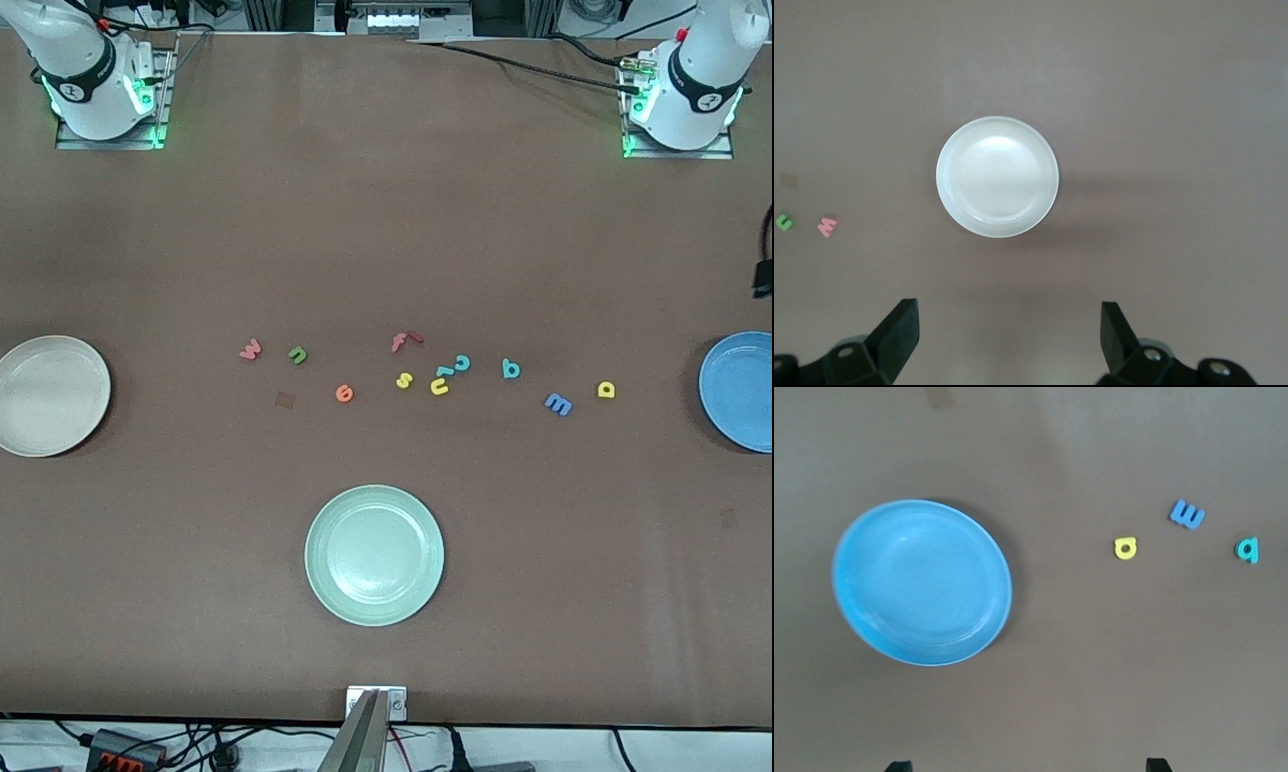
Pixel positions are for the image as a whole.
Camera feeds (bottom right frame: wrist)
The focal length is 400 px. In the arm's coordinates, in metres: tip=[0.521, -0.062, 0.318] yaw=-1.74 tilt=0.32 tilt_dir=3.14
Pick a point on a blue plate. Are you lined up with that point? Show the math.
Blue plate: pixel (922, 583)
Where the gripper would land: (1031, 559)
Gap right in the image ≈ -0.130 m
Gap up in the image ≈ -0.022 m
Image right, in the arm's axes = (cos(yaw), sin(yaw)) = (cos(-1.74), sin(-1.74)) = (-0.168, -0.986)
Image up, in the arm's axes = (-sin(yaw), cos(yaw)) = (0.986, -0.168)
Move = gap right × image right + gap up × image up = -0.130 × (-0.168, -0.986) + (-0.022) × (0.986, -0.168) = (0.000, 0.132) m
New position = tip + move = (0.521, -0.062) + (0.000, 0.132) = (0.521, 0.070) m
Distance to move = √(0.000² + 0.132²) = 0.132 m
Lined up (within 0.02 m)? 0.132 ≥ 0.02, so no
